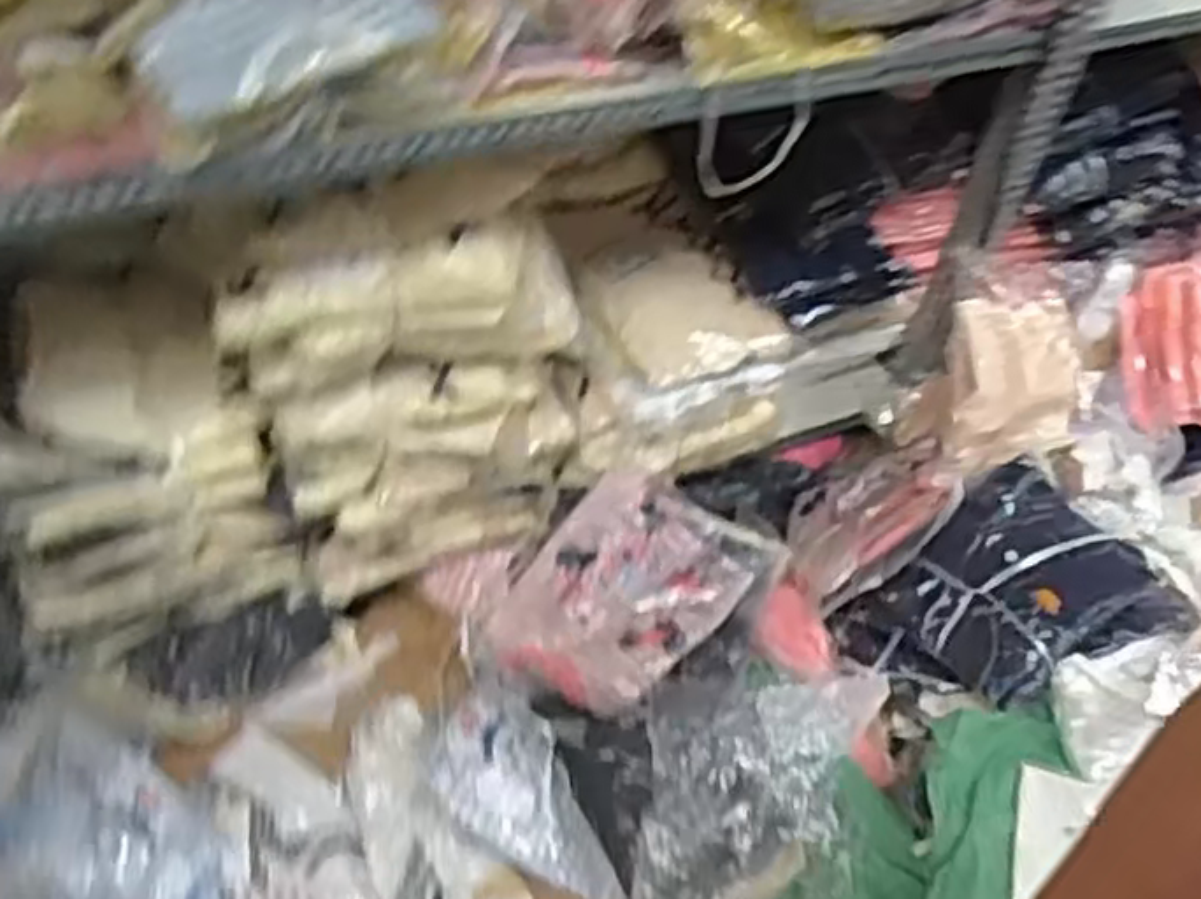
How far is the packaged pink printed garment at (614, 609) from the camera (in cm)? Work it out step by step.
Edge pixels: (697, 505), (543, 687)
Actual size: about 29.1 cm
Size in the image = sqrt((697 - 543)^2 + (687 - 505)^2) = 238 px
Focal length: about 1210 px
Depth = focal length * actual size / size in the image = 1210 * 29.1 / 238 = 147.9 cm
